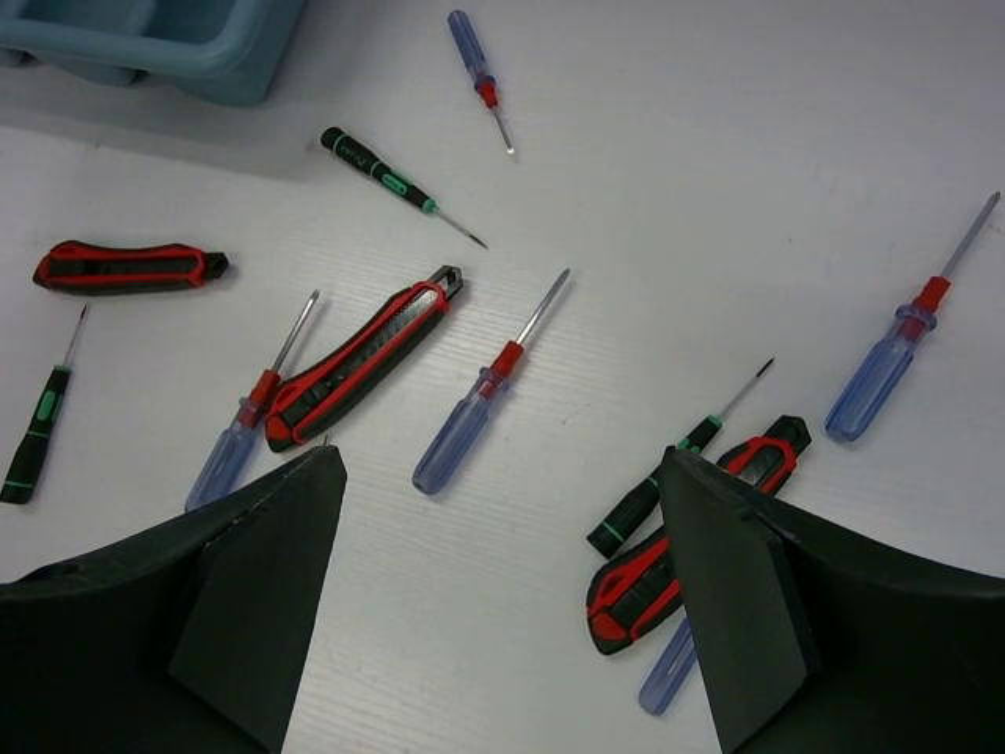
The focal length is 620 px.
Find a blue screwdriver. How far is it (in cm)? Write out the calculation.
Location: (891, 354)
Endpoints: (901, 305), (934, 327)
Span in pixels = √((934 − 901)² + (327 − 305)²) = 40 px
Actual span ≈ 2.1 cm
Distance = focal length × actual span / span in pixels = 620 × 2.1 / 40 = 32.5 cm
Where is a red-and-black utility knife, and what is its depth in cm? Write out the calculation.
Location: (322, 393)
Endpoints: (266, 435), (462, 282)
Span in pixels = √((462 − 266)² + (435 − 282)²) = 249 px
Actual span ≈ 15.3 cm
Distance = focal length × actual span / span in pixels = 620 × 15.3 / 249 = 38.1 cm
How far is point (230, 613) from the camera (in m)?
0.090
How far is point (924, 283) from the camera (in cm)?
34.1
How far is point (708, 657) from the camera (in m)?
0.113
